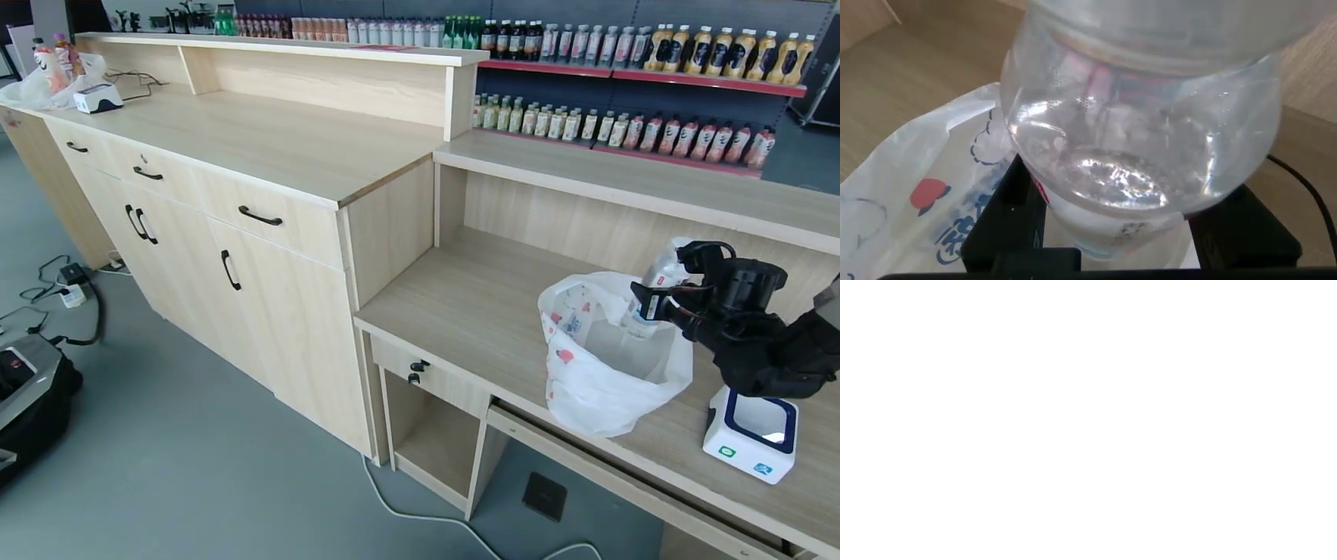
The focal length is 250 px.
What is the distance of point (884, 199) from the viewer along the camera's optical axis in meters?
0.181

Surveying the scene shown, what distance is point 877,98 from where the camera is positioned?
0.355 metres

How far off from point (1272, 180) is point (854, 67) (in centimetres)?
59.9

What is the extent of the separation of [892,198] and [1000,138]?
0.293ft

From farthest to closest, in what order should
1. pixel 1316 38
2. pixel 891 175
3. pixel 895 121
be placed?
pixel 895 121
pixel 1316 38
pixel 891 175

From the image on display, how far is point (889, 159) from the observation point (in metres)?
0.189

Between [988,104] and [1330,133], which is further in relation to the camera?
[1330,133]

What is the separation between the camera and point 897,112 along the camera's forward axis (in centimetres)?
34.0

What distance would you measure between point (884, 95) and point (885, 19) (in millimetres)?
168

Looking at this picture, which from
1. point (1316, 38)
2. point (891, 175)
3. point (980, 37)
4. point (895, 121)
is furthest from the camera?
point (980, 37)

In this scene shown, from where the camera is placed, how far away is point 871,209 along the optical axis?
0.579ft

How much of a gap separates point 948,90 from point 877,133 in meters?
0.102

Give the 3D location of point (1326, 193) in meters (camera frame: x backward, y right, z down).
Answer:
(-0.268, 0.255, 0.059)

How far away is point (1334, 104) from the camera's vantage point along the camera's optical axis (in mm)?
285

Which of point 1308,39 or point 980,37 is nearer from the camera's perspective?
point 1308,39

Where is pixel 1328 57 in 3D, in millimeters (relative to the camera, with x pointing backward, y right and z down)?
(-256, 246, -82)

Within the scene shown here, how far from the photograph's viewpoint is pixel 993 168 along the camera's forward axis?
22.9 centimetres

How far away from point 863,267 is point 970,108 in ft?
0.434

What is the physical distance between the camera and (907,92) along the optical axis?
360 millimetres

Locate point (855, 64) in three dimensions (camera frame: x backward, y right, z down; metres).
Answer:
(-0.396, -0.363, -0.116)

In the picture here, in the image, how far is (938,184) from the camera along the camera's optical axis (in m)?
0.204

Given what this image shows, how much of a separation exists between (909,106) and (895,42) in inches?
6.44

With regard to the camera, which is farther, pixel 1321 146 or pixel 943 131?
pixel 1321 146
